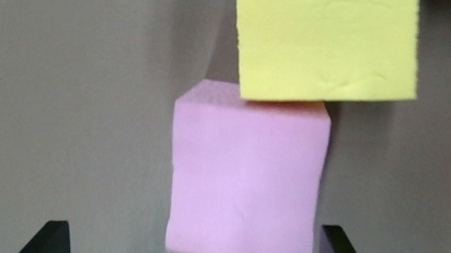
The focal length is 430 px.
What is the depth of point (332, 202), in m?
0.217
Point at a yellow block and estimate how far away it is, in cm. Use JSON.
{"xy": [327, 11], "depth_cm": 14.5}
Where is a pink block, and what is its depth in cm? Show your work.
Position in the image: (247, 177)
Opposite edges: (173, 166), (317, 186)
Size in pixels = sqrt((317 - 173)**2 + (186 - 166)**2) = 145 px
True size ~ 5.5 cm
Distance from the camera = focal length * true size / size in pixels = 430 * 5.5 / 145 = 16.3 cm
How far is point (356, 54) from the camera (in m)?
0.146
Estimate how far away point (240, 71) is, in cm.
15.4
